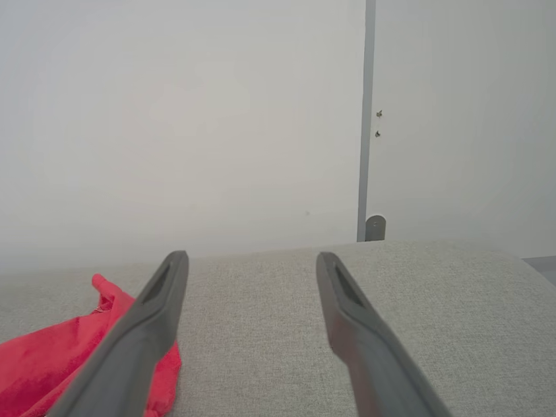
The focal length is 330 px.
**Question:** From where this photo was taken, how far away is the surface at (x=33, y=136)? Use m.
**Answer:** 0.518 meters

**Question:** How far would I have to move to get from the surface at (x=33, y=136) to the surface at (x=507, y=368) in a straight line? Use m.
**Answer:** 0.708 meters

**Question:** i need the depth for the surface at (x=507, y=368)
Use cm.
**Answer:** 30.2 centimeters

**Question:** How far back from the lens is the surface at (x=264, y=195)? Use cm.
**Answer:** 62.1 centimeters

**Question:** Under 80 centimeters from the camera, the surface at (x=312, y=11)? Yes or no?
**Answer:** yes

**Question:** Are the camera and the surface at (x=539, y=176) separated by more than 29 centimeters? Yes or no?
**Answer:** yes

